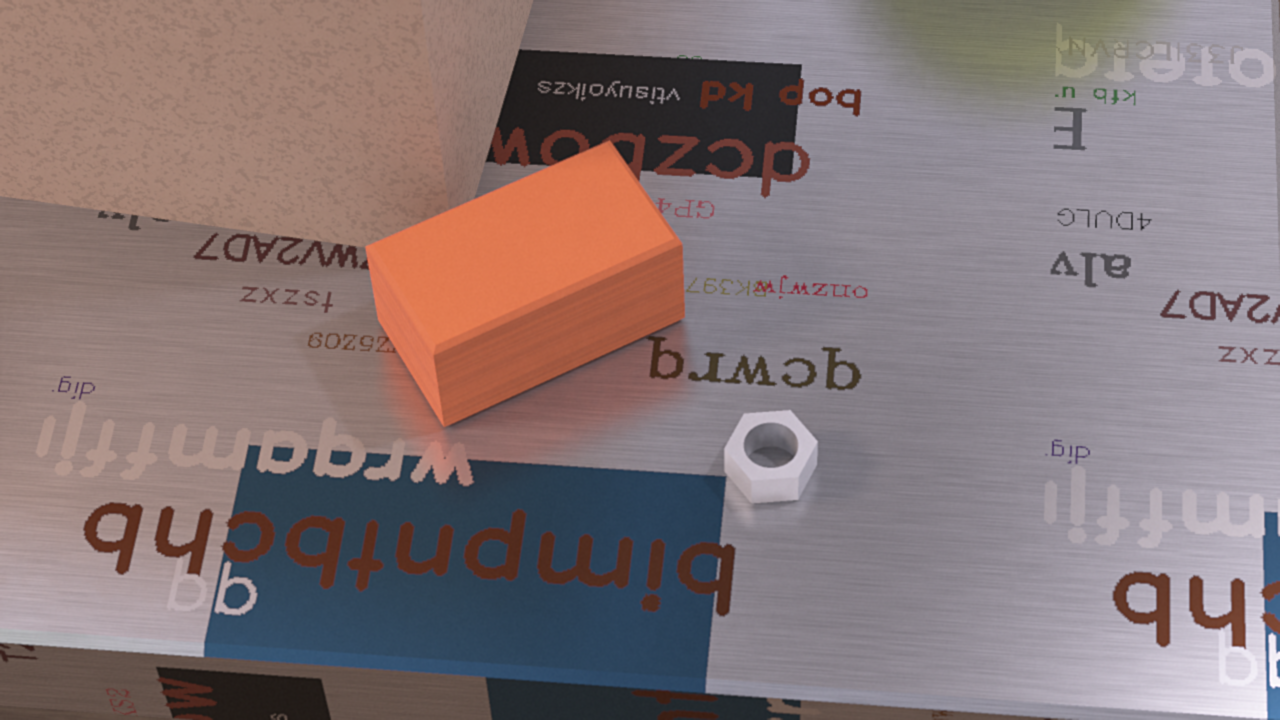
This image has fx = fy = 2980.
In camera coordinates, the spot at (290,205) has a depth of 624 millimeters.
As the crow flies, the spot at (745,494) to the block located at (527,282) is 60 millimeters.
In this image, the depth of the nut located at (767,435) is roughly 595 millimeters.
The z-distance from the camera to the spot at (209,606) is 580 millimeters.
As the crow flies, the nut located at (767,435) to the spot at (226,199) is 127 millimeters.
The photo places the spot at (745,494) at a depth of 590 millimeters.
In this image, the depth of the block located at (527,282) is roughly 590 millimeters.
